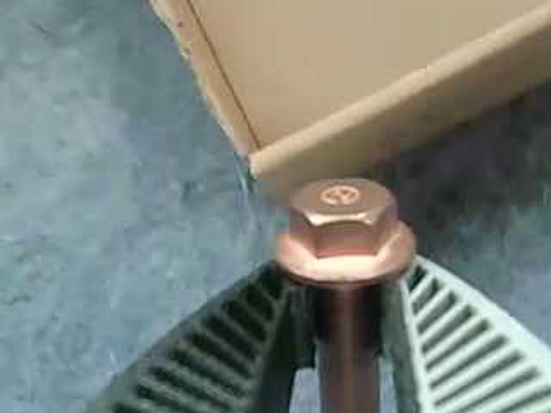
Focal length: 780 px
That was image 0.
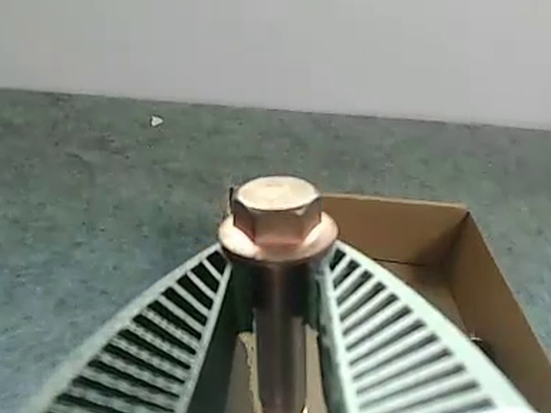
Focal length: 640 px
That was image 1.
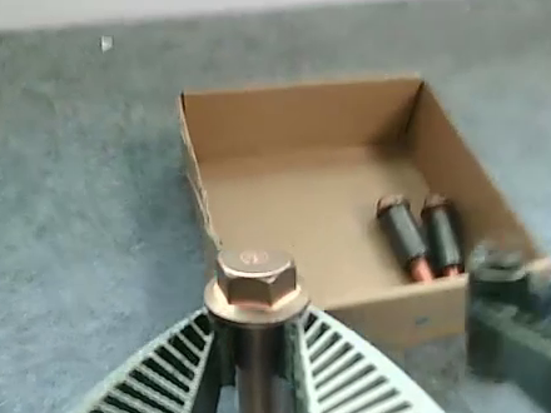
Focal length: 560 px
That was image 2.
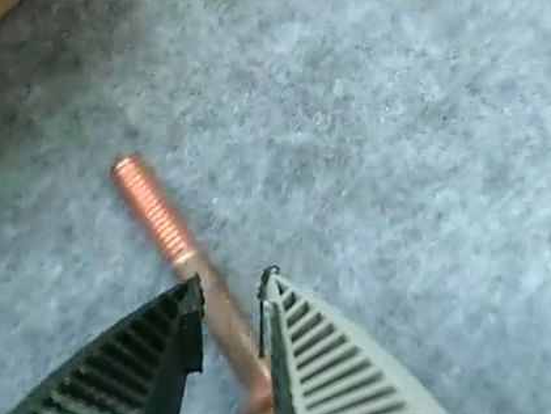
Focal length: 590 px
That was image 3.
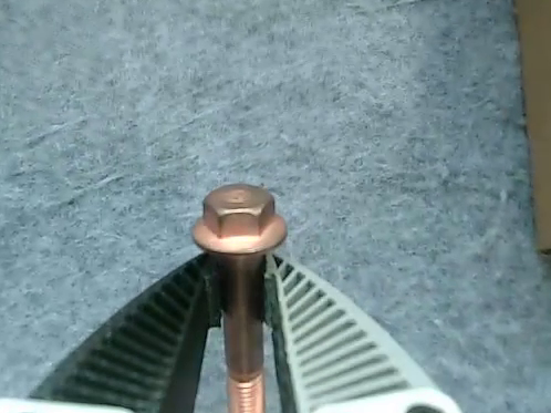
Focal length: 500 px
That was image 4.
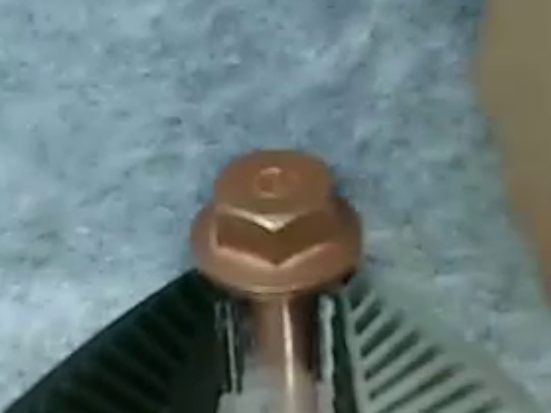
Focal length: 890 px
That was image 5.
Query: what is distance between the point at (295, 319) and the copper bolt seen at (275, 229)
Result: 1.3cm
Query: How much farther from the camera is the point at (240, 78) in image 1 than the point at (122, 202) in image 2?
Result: 17.2cm
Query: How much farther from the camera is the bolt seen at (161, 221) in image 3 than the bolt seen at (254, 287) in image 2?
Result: 3.2cm
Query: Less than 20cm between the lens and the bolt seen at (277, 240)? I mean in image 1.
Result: yes
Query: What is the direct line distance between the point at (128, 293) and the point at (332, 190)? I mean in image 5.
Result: 3.3cm
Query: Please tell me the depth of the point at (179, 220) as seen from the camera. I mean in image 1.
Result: 40.3cm
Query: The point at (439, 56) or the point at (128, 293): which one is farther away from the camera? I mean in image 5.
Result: the point at (128, 293)
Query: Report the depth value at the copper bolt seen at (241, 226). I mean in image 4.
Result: 11.3cm
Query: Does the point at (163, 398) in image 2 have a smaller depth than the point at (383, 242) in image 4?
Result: yes
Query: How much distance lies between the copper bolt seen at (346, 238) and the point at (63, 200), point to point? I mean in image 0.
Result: 14.7cm
